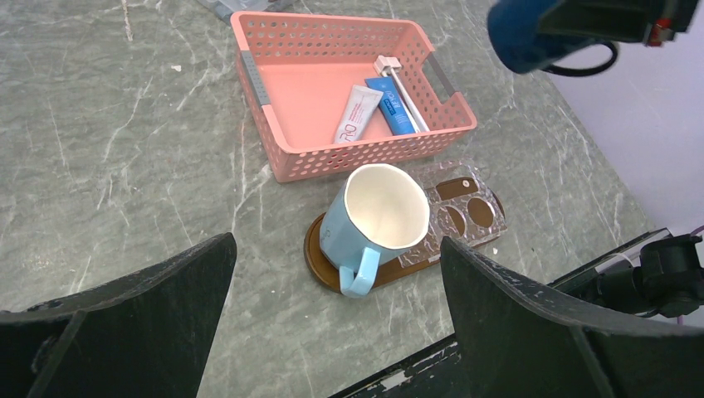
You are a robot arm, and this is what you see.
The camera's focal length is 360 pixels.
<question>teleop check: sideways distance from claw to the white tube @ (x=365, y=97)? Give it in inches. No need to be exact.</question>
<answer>Right 1 in.</answer>
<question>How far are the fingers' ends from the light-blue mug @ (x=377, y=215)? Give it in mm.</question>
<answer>214 mm.</answer>
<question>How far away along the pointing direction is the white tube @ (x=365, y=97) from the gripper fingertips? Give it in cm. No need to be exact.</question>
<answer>38 cm.</answer>
